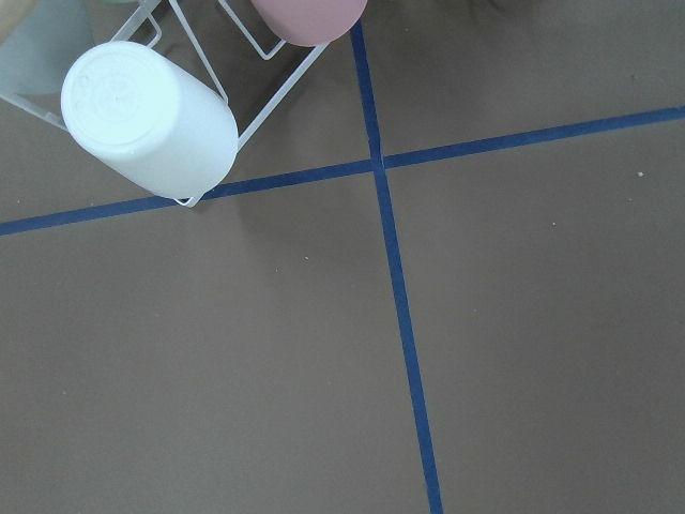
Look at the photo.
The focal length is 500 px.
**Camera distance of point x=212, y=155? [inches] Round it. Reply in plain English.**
It's roughly 11 inches from the lens.

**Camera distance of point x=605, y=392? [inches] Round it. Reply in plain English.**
It's roughly 15 inches from the lens.

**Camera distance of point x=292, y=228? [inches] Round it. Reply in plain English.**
It's roughly 15 inches from the lens.

